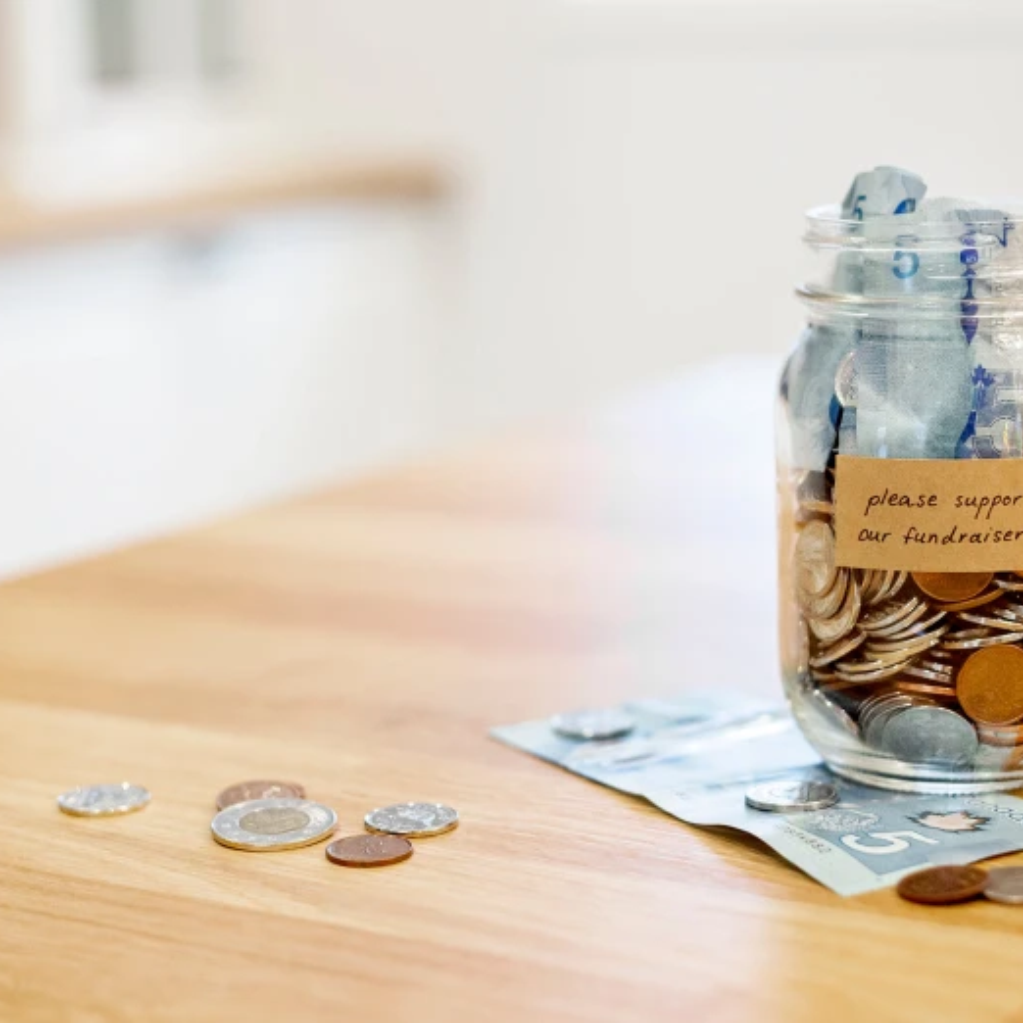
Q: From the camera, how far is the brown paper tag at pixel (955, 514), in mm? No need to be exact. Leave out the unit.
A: 661
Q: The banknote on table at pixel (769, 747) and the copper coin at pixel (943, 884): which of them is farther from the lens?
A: banknote on table
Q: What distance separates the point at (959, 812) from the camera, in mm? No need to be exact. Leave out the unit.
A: 672
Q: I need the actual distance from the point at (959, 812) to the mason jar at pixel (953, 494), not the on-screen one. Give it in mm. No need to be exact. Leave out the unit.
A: 72
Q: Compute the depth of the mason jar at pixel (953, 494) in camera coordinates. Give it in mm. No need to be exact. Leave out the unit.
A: 661
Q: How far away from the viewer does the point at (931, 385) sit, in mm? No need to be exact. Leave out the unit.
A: 666
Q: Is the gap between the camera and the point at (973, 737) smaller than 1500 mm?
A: Yes
